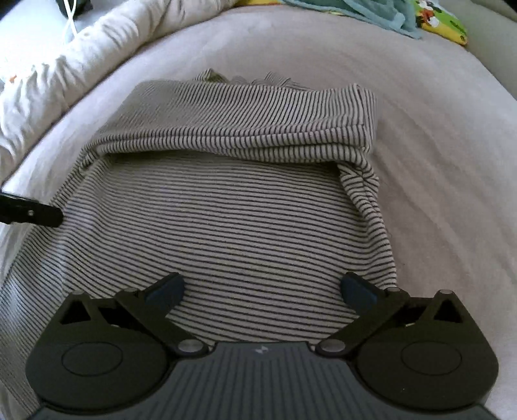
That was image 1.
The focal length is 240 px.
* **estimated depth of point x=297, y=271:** 0.14 metres
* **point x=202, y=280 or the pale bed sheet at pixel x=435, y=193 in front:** point x=202, y=280
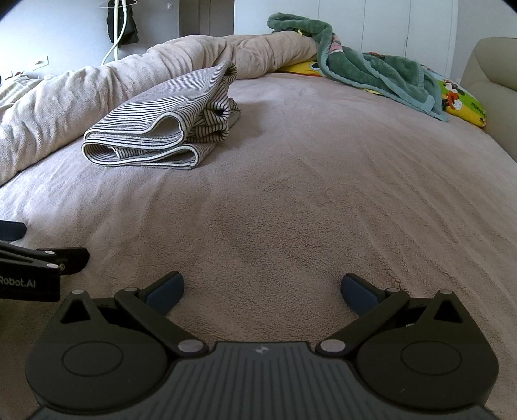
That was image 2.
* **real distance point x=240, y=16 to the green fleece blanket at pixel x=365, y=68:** 1.70 metres
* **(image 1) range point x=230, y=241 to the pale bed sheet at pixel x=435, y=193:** 0.20 metres
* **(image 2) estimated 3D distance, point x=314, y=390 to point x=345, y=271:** 0.11 metres
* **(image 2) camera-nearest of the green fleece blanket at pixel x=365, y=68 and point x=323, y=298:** point x=323, y=298
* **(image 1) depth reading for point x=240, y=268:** 0.15 metres
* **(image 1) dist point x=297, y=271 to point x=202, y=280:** 0.06 metres
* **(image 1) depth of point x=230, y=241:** 0.15 metres
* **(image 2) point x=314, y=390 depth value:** 0.04 metres
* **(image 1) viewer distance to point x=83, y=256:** 0.15 metres
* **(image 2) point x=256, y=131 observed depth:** 0.32 metres
